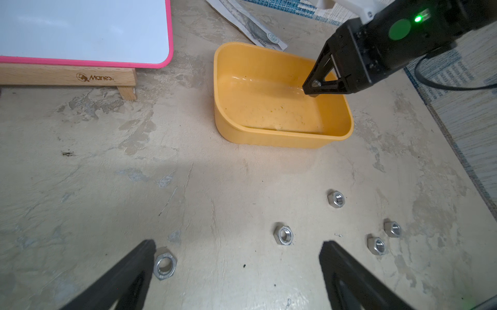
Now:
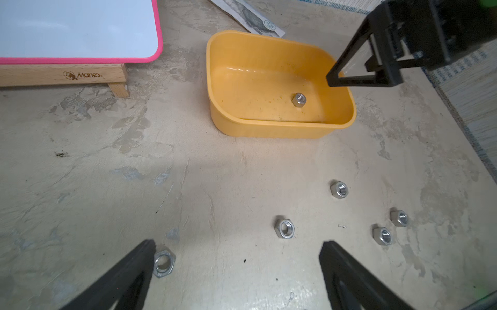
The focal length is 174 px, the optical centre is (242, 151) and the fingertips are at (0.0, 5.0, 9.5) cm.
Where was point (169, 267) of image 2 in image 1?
[171, 270]
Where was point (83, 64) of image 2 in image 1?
[96, 67]
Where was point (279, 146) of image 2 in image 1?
[280, 154]
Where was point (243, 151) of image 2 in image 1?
[245, 158]
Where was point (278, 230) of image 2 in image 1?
[277, 236]
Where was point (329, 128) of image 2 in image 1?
[327, 139]
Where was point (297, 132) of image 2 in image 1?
[297, 141]
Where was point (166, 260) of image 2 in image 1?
[167, 262]
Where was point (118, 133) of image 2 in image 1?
[124, 135]
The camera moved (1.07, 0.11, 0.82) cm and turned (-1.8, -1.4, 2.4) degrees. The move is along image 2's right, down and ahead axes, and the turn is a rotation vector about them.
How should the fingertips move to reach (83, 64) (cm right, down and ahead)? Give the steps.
In image 1: (96, 67)
Lens distortion: small
With the camera's turn undone = (96, 67) rotated by (1.8, 1.4, -2.4) degrees = (98, 68)
Shift in x = 98 - 83 = 15 px
Pixels from centre = 98 - 242 = -144 px
Depth = (focal length × move right - pixels from centre × move ahead) / shift = (174 × 1.07 - (-144) × 0.82) / 15 = (186.18 - (-118.08)) / 15 = 304.26 / 15 = 20.3 cm
Right of the camera ≈ -18.5 cm
Down from the camera ≈ -9.5 cm
From the fingertips = (right, down, depth) - fingertips = (-18.5, -9.5, 20.3) - (0.0, 5.0, 9.5) = (-18.5, -14.5, 10.8) cm
Between the fingers? no
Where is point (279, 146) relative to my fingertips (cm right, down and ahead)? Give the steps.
In image 1: (280, 154)
Lens distortion: small
With the camera's turn undone = (280, 154) rotated by (1.8, 1.4, -2.4) degrees = (284, 147)
Shift in x = 284 - 279 = 5 px, too small to triangulate
Depth ≈ 30.0 cm
Right of the camera = (x - centre x) × depth / focal length = (279 - 242) × 30.0 / 174 = 6.4 cm
Down from the camera = (y - centre y) × depth / focal length = (146 - 151) × 30.0 / 174 = -0.9 cm
From the fingertips = (right, down, depth) - fingertips = (6.4, -0.9, 30.0) - (0.0, 5.0, 9.5) = (6.4, -5.9, 20.5) cm
Between the fingers? no
